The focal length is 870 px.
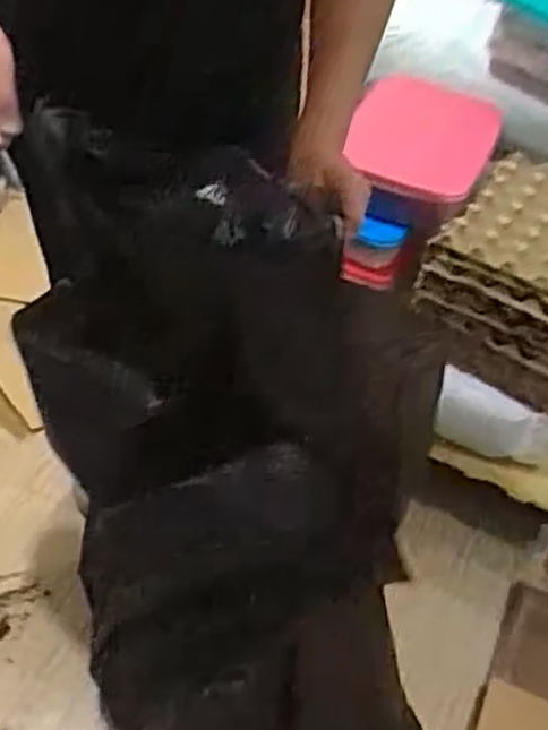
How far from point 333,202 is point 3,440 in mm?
1080

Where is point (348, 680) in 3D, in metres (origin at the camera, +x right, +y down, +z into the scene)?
(0.101, 0.433, 1.165)

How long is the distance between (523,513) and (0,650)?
0.898 m

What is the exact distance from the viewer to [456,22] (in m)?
1.528

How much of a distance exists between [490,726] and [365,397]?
553 mm

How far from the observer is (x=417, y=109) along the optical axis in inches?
56.12

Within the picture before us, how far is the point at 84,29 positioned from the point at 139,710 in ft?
3.372

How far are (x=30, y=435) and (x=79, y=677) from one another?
1.768 feet

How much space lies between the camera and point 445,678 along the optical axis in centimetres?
136.7

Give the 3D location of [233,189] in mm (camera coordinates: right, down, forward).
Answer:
(-38, -154, 797)

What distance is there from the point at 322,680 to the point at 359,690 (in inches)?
2.02

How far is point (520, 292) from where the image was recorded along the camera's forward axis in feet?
4.266

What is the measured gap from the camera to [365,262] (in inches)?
55.10

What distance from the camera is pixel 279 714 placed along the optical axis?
3.856 feet

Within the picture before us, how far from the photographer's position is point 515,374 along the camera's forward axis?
4.442 feet

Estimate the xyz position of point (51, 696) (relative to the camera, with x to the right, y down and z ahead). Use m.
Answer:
(-0.347, 0.520, 1.280)

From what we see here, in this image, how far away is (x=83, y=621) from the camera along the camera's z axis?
1365mm

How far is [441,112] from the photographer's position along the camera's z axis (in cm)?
142.5
